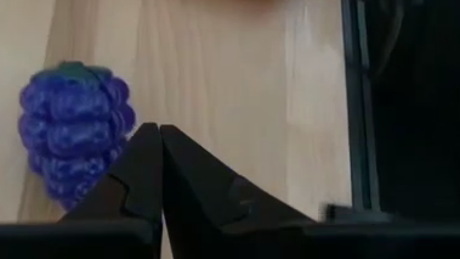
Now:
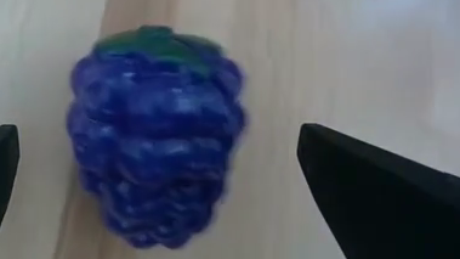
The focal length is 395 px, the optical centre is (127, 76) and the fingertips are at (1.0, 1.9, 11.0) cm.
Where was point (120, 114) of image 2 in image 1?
[47, 112]
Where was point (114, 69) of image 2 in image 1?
[44, 86]
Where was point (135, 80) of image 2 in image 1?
[55, 92]
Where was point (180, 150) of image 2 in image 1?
[84, 131]
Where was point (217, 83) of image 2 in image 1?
[105, 90]
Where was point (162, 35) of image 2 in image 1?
[74, 66]
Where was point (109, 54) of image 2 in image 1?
[41, 78]
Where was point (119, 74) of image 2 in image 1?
[46, 89]
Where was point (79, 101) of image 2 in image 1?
[25, 111]
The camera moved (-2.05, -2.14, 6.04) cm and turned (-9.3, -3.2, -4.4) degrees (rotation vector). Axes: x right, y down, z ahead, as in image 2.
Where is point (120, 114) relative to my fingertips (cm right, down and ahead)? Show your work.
In image 1: (47, 112)
Lens distortion: small
With the camera's turn undone = (47, 112) rotated by (9.3, 3.2, 4.4) degrees = (70, 42)
Disparity in y = 42 - 114 = -72 px
Pixels from centre = 42 - 76 = -34 px
Depth = (focal length × move down - pixels from centre × move ahead) / disparity = (395 × (-2.14) - (-34) × 6.04) / (-72) = (-845.3 - (-205.36)) / (-72) = -639.94 / (-72) = 8.9 cm
Right of the camera = (x - centre x) × depth / focal length = (120 - 127) × 8.9 / 395 = -0.2 cm
Down from the camera = (y - centre y) × depth / focal length = (114 - 76) × 8.9 / 395 = 0.9 cm
Offset = (right, down, depth) - fingertips = (-0.2, 0.9, 8.9) - (1.0, 1.9, 11.0) = (-1.2, -1.0, -2.1) cm
Would the fingertips close on that exact spot? maybe
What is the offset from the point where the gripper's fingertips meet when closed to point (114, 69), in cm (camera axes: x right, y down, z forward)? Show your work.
In image 1: (44, 86)
Lens distortion: small
With the camera's turn undone = (44, 86) rotated by (9.3, 3.2, 4.4) degrees = (68, 16)
Disparity in y = 16 - 69 = -53 px
Pixels from centre = 16 - 76 = -60 px
Depth = (focal length × move down - pixels from centre × move ahead) / disparity = (395 × (-2.14) - (-60) × 6.04) / (-53) = (-845.3 - (-362.4)) / (-53) = -482.9 / (-53) = 9.1 cm
Right of the camera = (x - centre x) × depth / focal length = (114 - 127) × 9.1 / 395 = -0.3 cm
Down from the camera = (y - centre y) × depth / focal length = (69 - 76) × 9.1 / 395 = -0.2 cm
Offset = (right, down, depth) - fingertips = (-0.3, -0.2, 9.1) - (1.0, 1.9, 11.0) = (-1.3, -2.1, -1.9) cm
Would the fingertips close on that exact spot? no
